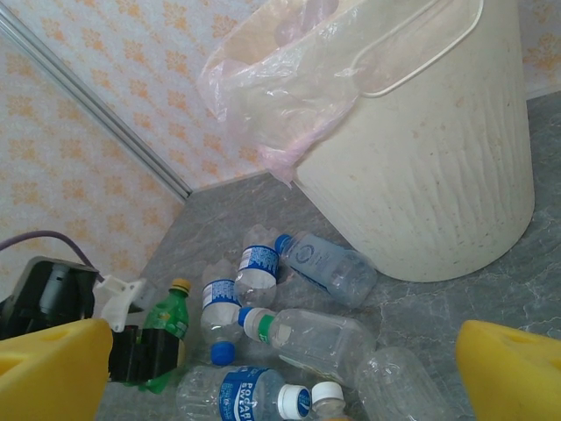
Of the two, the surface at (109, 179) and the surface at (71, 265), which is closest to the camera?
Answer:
the surface at (71, 265)
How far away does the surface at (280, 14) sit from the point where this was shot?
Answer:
approximately 398 millimetres
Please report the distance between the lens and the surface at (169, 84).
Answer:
approximately 730 millimetres
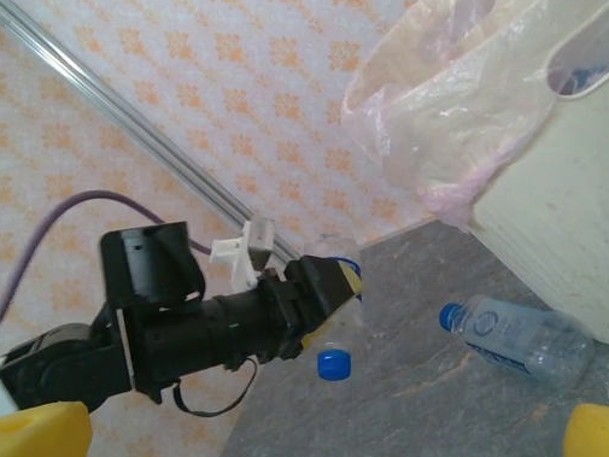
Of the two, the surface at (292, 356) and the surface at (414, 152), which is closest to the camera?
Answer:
the surface at (414, 152)
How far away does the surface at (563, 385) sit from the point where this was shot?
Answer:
approximately 390 millimetres
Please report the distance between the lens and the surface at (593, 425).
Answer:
approximately 80 millimetres
